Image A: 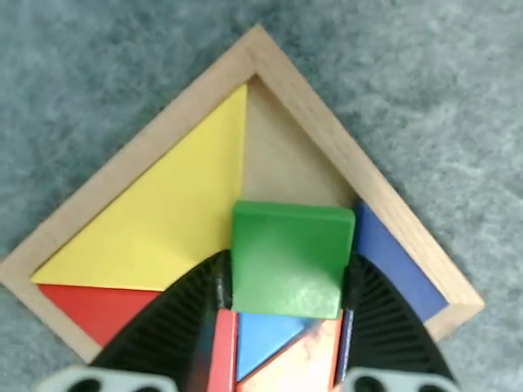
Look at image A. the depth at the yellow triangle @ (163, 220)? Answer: 11.8 centimetres.
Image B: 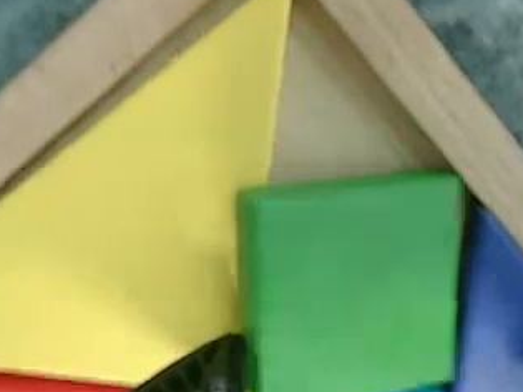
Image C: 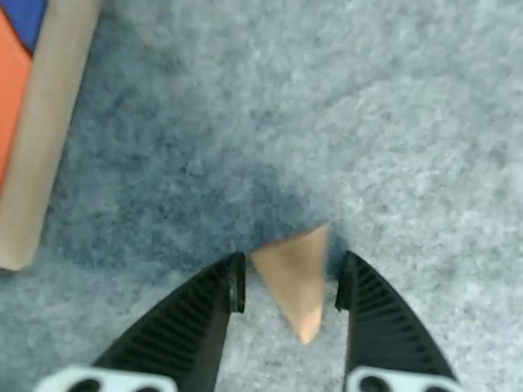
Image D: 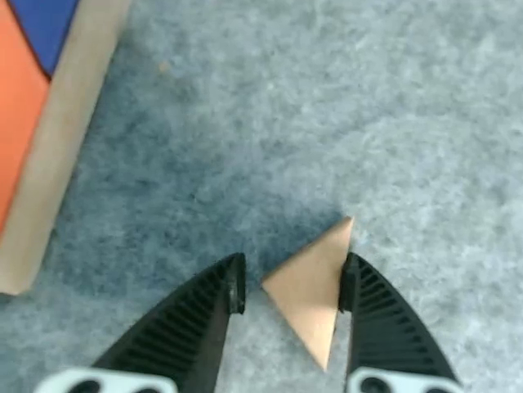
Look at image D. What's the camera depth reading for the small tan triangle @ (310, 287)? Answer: 11.2 centimetres.
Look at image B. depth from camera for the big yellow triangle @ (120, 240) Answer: 12.1 centimetres.
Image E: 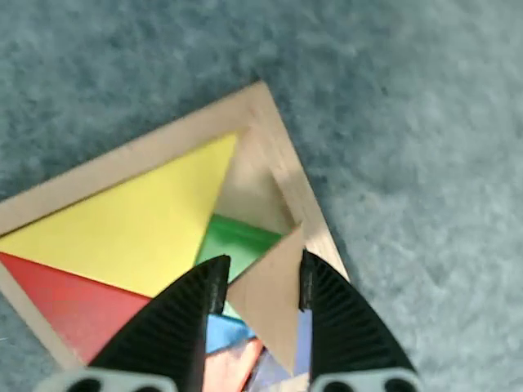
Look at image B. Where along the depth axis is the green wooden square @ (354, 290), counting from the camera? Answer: 11.8 centimetres.
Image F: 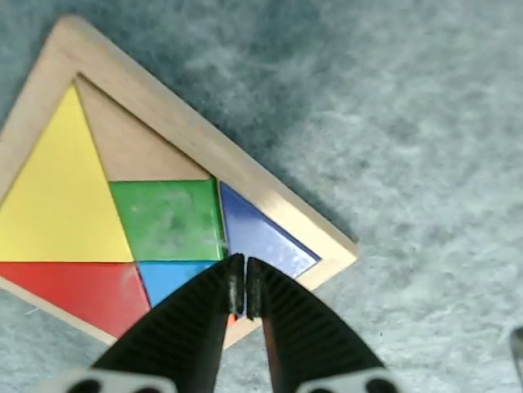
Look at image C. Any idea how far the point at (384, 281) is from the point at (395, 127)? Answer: 4.7 centimetres.
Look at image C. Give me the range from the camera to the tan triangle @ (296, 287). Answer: 11.6 centimetres.
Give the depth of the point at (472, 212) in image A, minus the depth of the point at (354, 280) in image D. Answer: 2.3 centimetres.
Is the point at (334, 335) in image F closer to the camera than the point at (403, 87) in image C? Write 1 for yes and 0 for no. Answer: 1
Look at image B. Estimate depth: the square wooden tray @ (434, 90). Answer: 11.4 centimetres.
